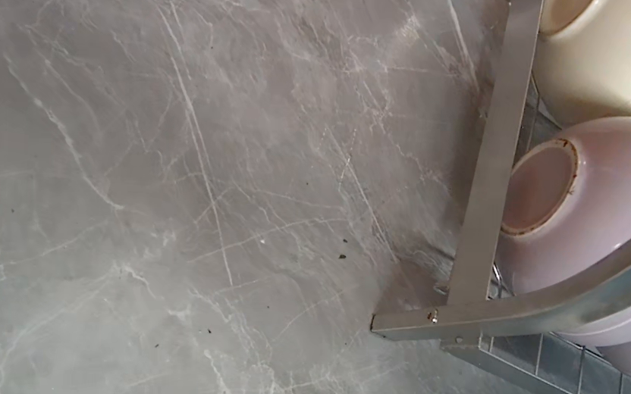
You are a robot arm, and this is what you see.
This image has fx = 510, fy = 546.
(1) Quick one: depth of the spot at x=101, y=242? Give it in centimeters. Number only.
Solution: 24.7
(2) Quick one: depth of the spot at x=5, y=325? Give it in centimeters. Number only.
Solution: 22.0
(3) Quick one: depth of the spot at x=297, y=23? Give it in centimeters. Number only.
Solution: 32.8
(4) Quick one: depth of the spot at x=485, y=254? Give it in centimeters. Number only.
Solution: 26.3
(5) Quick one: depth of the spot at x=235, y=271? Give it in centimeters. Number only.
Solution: 27.2
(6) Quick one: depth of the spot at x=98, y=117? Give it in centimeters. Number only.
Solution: 26.2
